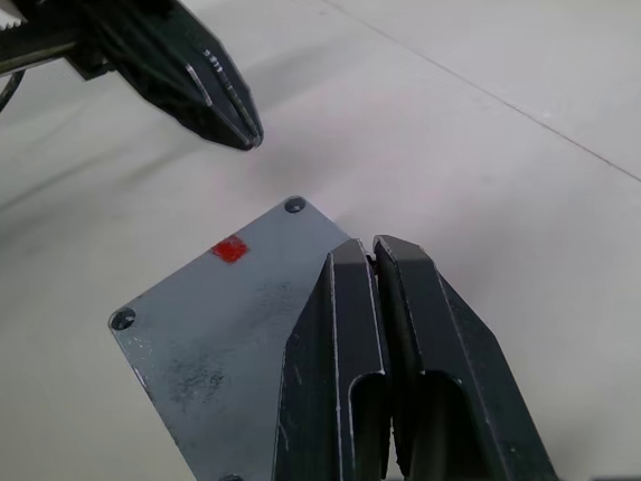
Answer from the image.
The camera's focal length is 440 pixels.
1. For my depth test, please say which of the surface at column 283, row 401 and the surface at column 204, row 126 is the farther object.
surface at column 204, row 126
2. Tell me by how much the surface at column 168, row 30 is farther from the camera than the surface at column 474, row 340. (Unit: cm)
8.1
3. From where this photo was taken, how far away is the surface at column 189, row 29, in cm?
15.1
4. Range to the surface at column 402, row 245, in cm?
9.2
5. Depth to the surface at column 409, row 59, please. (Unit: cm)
34.1
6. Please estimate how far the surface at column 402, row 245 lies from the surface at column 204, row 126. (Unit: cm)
8.9
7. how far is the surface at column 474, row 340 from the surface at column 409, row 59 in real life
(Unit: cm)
31.9
